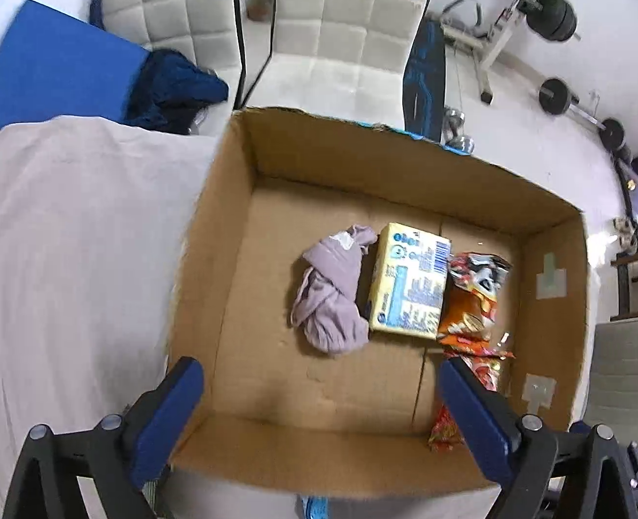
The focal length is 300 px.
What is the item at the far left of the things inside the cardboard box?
A bunched-up lilac cloth

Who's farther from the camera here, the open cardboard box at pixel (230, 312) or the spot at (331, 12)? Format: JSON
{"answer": "spot at (331, 12)"}

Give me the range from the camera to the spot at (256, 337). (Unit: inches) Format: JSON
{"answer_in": 10.4}

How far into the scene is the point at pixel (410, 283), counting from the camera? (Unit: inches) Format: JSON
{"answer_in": 9.7}

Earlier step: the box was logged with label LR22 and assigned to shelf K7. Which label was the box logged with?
The box was logged with label LR22.

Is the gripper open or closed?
The gripper is open.

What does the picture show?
Two dark gripper jaws with blue pads reach over an open cardboard box holding a bunched-up cloth, a yellow and white carton and some red and orange packets, with dumbbells in the background.

